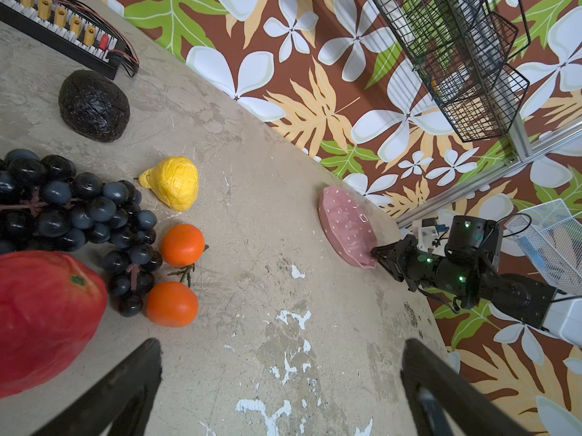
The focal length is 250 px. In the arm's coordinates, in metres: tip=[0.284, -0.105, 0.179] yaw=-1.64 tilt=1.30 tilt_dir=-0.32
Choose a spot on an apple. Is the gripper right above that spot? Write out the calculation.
Apple: pixel (10, 324)
Going straight down, the gripper lands at: (133, 406)
Error right in the picture ≈ -0.086 m
Error up in the picture ≈ 0.019 m
Picture right, in the arm's axes = (cos(yaw), sin(yaw)) = (cos(-1.64), sin(-1.64)) = (-0.069, -0.998)
Picture up, in the arm's axes = (-sin(yaw), cos(yaw)) = (0.998, -0.069)
Move = error right × picture right + error up × picture up = -0.086 × (-0.069, -0.998) + 0.019 × (0.998, -0.069) = (0.025, 0.085) m
Target = tip + move = (0.284, -0.105) + (0.025, 0.085) = (0.309, -0.020) m
Distance to move = √(0.025² + 0.085²) = 0.089 m
Lined up (within 0.02 m)? 0.089 ≥ 0.02, so no
